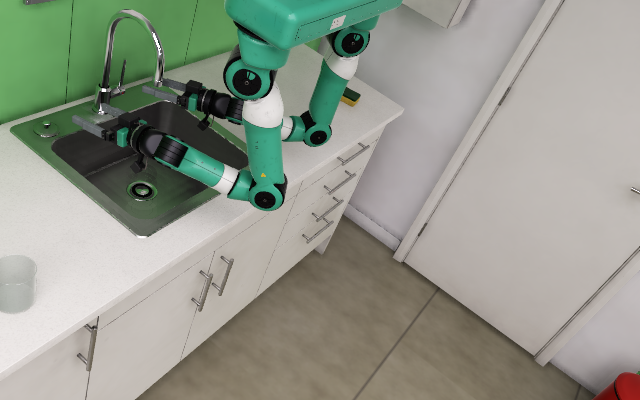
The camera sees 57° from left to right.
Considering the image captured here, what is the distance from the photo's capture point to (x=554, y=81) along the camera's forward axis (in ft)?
7.706

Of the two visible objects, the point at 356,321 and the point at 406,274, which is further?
the point at 406,274

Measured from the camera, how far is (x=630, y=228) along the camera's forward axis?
7.930 ft

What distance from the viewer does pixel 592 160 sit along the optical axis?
94.14 inches

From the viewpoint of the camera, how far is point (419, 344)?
2.734 meters

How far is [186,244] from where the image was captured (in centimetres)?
148.4

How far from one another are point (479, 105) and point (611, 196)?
2.148ft

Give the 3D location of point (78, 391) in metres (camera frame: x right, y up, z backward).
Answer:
(-0.624, -0.495, -1.538)

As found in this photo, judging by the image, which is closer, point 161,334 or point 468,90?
point 161,334

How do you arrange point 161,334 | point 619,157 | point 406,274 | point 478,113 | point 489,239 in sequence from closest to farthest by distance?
point 161,334
point 619,157
point 478,113
point 489,239
point 406,274

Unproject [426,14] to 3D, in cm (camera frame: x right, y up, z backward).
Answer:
(43.1, 75.1, -240.8)

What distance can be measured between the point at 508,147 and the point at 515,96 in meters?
0.226

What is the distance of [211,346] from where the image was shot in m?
2.364

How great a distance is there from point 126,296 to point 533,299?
2.052 meters

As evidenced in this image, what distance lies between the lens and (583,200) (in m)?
2.475

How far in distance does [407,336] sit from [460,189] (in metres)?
0.723

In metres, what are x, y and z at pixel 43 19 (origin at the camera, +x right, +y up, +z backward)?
(-0.695, 0.454, -1.496)

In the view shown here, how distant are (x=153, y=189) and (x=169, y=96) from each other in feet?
1.255

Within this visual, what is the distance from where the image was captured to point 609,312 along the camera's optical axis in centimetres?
265.7

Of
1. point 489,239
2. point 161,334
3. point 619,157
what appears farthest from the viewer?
point 489,239

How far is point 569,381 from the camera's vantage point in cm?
287.5

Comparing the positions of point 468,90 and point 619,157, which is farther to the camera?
point 468,90

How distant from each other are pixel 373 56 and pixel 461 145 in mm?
587
